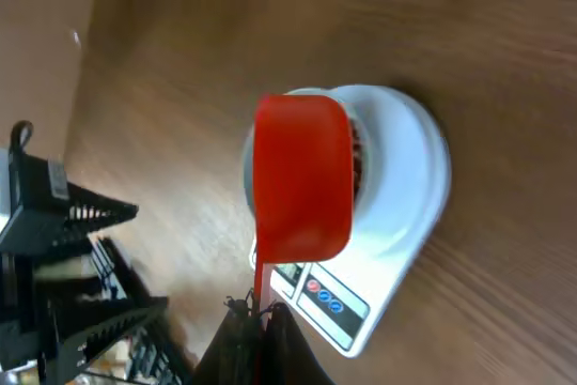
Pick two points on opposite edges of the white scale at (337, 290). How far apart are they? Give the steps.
True size ~ 23.0 cm
Edge pixels: (348, 356), (374, 87)
Size in pixels = sqrt((374 - 348)**2 + (356 - 87)**2) = 270 px
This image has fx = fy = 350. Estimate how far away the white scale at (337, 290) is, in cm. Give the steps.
Distance = focal length * true size / size in pixels = 350 * 23.0 / 270 = 29.8 cm
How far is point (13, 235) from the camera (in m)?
0.19
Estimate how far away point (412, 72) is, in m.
0.29
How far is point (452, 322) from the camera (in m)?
0.26
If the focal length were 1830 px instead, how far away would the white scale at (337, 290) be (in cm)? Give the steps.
Distance = focal length * true size / size in pixels = 1830 * 23.0 / 270 = 155.9 cm
